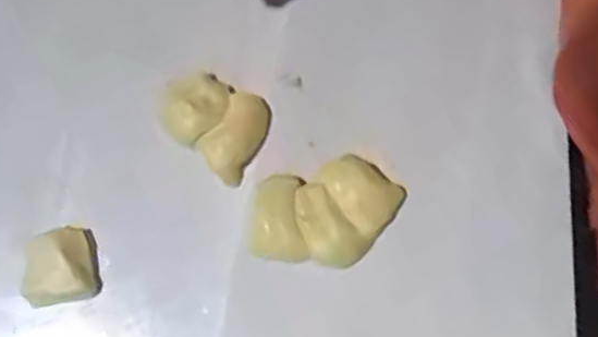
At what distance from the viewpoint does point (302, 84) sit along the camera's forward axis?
435 mm

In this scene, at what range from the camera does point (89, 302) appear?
16.05 inches

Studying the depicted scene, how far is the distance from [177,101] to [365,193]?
0.435 feet

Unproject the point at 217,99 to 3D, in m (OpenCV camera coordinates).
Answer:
(-0.052, -0.044, 0.412)

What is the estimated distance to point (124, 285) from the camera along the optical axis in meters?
0.411

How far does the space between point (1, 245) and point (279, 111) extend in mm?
196

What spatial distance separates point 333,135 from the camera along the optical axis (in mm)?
435

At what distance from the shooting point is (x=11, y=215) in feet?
1.393

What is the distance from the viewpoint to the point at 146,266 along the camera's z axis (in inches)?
16.38

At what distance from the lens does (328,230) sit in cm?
39.1

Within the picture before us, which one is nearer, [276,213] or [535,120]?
[276,213]

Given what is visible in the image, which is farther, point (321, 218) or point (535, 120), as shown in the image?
point (535, 120)

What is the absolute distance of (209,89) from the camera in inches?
16.29

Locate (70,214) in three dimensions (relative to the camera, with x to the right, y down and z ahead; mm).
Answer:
(-147, 29, 421)

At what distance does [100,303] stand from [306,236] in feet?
0.441

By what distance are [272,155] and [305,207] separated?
1.87 inches

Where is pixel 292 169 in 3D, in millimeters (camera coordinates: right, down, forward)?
(-4, 0, 429)

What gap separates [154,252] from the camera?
41.9 cm

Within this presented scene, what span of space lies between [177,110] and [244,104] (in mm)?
43

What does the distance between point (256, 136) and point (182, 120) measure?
0.160ft
